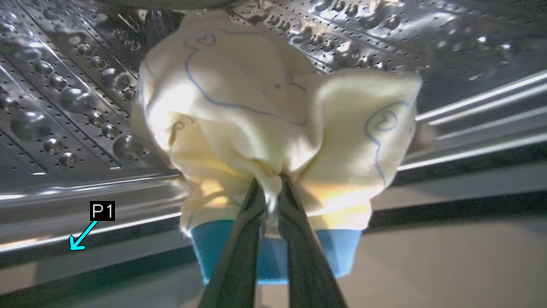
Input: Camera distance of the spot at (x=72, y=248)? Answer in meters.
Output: I'd estimate 0.109 meters.
